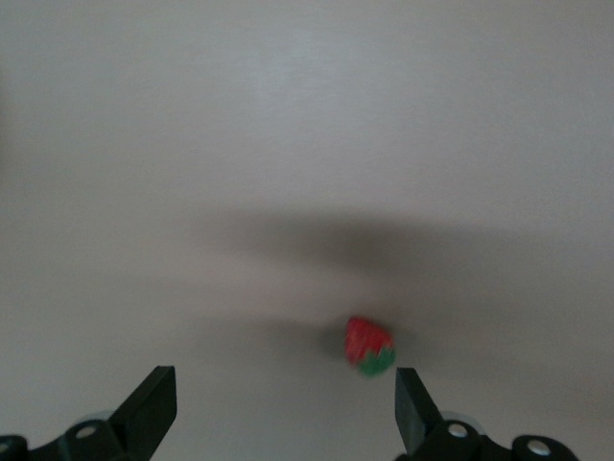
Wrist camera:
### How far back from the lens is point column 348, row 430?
10.7 in.

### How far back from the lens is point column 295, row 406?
10.7 in.

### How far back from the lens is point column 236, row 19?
8.7 in.

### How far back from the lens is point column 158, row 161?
9.5 in.

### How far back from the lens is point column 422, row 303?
9.8 in.

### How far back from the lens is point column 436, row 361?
10.1 in.

